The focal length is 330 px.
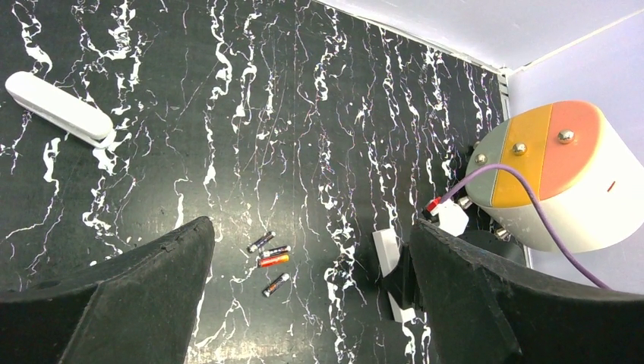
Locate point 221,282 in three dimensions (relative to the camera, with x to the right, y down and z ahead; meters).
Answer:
(-0.124, 0.128, 0.429)

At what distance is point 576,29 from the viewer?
74.7 cm

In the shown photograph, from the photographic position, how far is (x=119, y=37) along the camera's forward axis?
43.2 centimetres

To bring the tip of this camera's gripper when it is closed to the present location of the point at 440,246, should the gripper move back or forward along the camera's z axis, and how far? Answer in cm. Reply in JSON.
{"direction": "back", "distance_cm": 3.7}

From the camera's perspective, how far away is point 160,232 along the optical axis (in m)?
0.41

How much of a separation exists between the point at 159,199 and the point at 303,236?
208mm

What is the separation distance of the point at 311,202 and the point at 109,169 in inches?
10.92

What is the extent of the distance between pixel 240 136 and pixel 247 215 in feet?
0.39

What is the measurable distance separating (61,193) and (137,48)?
212 mm

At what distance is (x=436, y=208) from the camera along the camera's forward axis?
43.9 centimetres

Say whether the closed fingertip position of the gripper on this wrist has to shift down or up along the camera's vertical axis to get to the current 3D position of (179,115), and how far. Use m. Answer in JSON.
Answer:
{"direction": "up", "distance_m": 0.113}

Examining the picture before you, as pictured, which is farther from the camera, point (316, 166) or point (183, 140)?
point (316, 166)

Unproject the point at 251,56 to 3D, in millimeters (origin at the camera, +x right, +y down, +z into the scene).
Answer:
(-103, -205, 522)

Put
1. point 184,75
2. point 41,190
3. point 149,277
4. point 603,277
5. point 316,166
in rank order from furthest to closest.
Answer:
1. point 603,277
2. point 316,166
3. point 184,75
4. point 41,190
5. point 149,277

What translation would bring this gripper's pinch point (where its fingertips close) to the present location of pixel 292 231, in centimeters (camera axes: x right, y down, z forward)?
(-3.4, 5.2, 34.3)

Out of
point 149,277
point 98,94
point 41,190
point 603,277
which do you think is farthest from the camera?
point 603,277

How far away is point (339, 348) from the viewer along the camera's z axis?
491 mm

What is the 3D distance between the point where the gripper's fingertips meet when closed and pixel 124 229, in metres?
0.33

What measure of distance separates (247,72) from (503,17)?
0.58m

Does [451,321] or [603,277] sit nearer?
[451,321]

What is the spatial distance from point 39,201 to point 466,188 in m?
0.68

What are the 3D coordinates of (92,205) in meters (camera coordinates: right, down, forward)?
(-0.261, 0.024, 0.379)

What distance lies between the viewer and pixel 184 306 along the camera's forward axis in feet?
0.38

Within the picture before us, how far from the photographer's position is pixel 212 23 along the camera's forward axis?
0.50 m

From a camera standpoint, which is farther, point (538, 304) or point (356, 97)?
point (356, 97)

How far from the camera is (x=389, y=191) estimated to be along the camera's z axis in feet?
1.97

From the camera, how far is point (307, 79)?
1.857 feet
